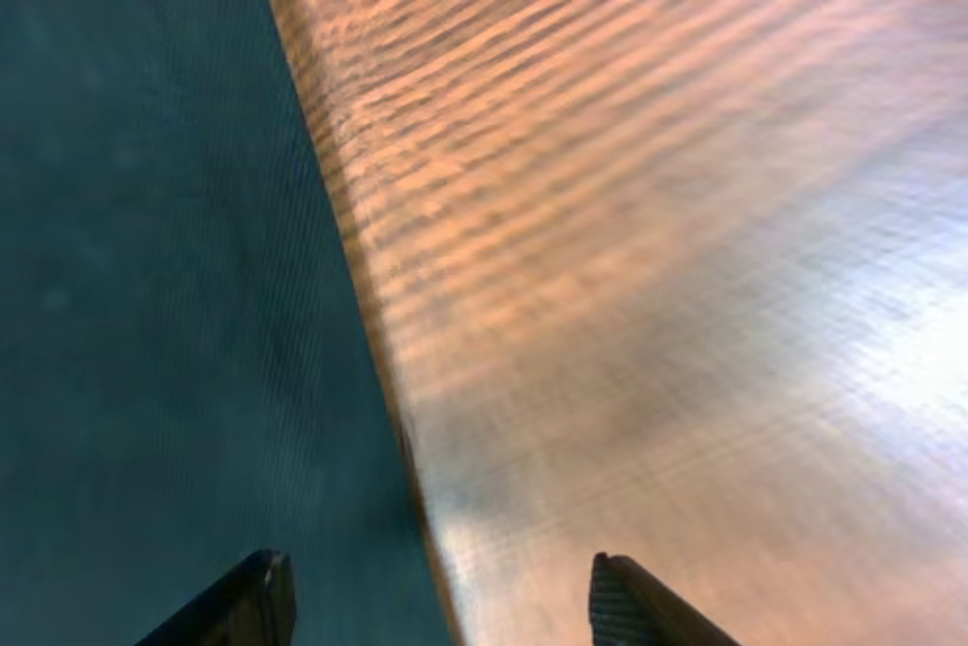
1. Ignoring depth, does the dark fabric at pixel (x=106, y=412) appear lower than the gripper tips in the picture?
no
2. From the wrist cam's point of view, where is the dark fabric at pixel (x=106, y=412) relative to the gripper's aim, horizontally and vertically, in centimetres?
left by 5.9, up by 1.5
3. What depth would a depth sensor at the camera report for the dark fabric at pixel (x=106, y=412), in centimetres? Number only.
11.1
